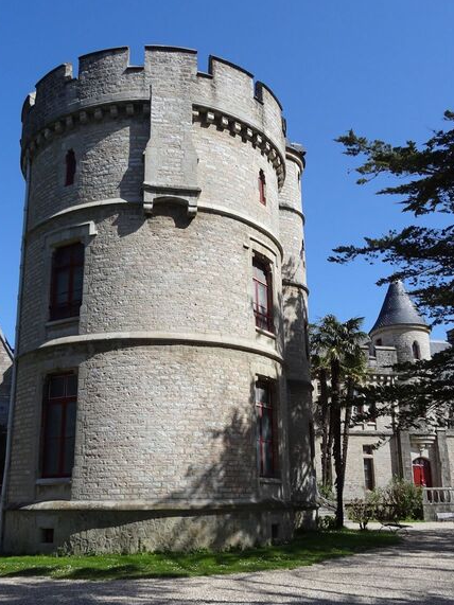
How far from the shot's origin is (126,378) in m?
12.8

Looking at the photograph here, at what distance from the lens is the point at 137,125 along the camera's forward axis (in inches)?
589

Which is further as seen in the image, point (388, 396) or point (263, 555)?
point (388, 396)

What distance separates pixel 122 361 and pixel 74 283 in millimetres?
2765

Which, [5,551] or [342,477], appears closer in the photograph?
[5,551]

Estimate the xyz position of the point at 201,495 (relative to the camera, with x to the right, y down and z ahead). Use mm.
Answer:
(-572, 4229, 12407)

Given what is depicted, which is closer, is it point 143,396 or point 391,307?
point 143,396

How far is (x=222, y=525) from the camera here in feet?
41.0

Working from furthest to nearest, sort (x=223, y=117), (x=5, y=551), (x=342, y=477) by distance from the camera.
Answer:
(x=342, y=477), (x=223, y=117), (x=5, y=551)

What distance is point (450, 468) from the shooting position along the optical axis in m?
35.1

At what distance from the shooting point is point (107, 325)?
1336 cm

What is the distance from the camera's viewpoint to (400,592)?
26.8 ft

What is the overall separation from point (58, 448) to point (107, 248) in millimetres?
4926

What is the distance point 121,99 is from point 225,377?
754 centimetres

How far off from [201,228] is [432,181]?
562cm

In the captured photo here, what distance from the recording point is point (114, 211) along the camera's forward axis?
14.3m

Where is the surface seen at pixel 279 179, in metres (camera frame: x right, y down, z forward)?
(1.68, -3.95, 18.93)

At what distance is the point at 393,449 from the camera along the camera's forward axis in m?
34.6

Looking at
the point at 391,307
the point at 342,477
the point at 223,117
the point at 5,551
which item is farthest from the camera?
the point at 391,307

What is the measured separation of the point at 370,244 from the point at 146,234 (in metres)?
6.11

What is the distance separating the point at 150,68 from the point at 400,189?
712 centimetres

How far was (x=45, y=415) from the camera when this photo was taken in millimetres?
13595

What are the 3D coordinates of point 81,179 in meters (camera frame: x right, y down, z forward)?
(-3.77, -3.16, 14.89)
